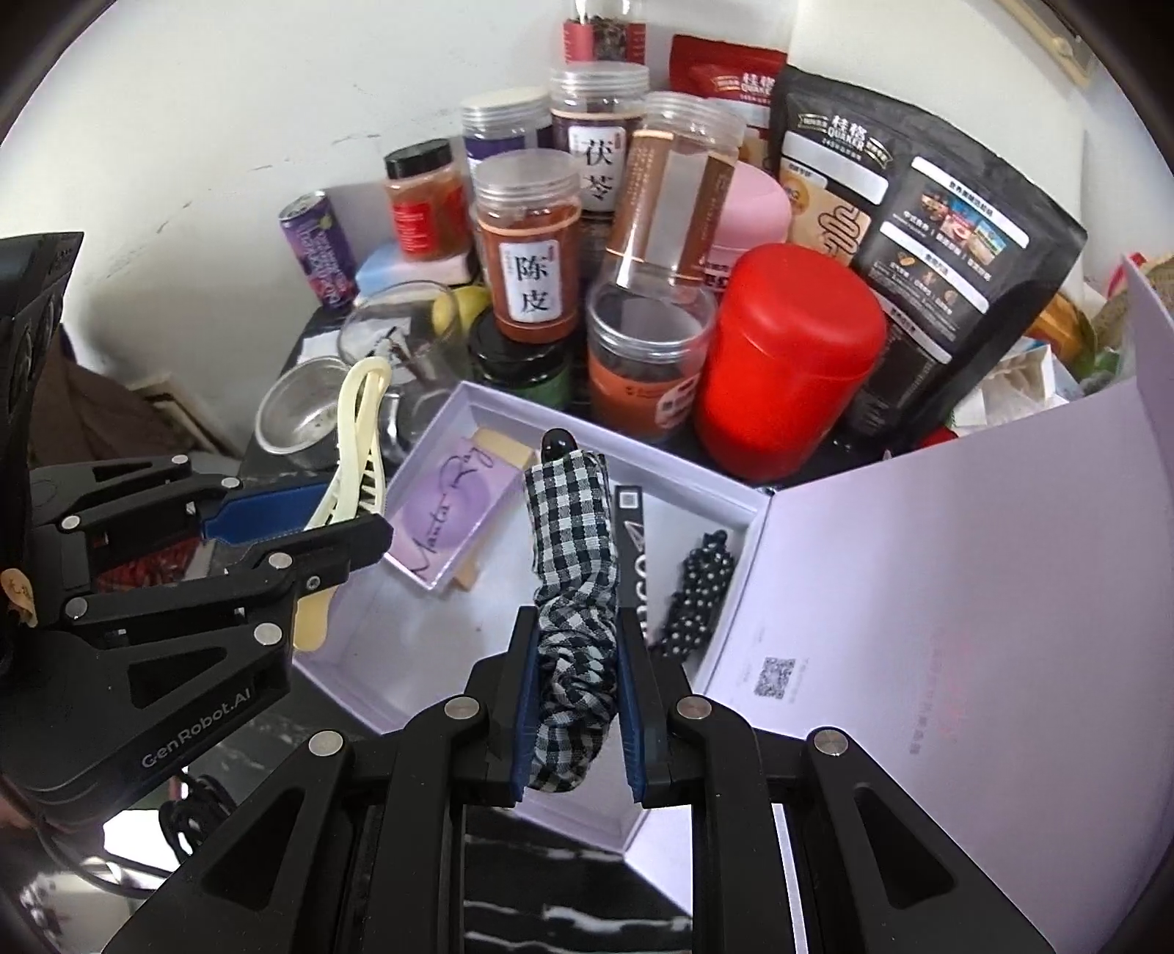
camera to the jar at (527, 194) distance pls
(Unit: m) 0.193
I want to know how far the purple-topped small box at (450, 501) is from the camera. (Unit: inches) 10.3
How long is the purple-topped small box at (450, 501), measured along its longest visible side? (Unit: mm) 87
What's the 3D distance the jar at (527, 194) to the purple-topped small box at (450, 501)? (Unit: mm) 180
